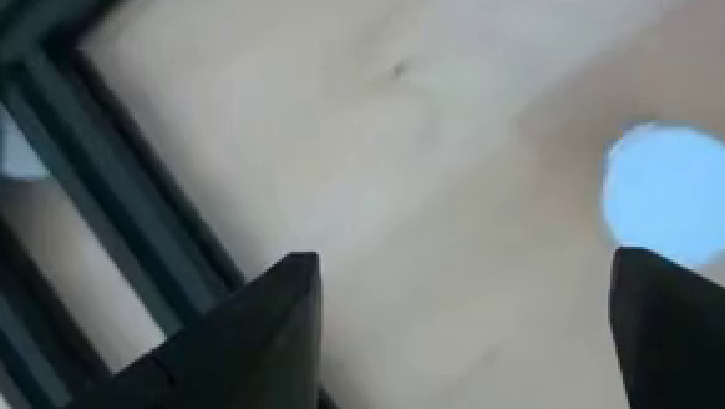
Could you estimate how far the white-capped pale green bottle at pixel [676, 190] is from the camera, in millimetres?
150 millimetres from the camera.
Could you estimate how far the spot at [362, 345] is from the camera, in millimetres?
232 millimetres from the camera.
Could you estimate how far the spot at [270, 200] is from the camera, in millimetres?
232 millimetres from the camera.
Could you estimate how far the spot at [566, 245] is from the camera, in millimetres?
214 millimetres from the camera.
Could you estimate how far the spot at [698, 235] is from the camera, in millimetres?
150 millimetres from the camera.
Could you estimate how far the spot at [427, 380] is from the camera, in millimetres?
229 millimetres from the camera.
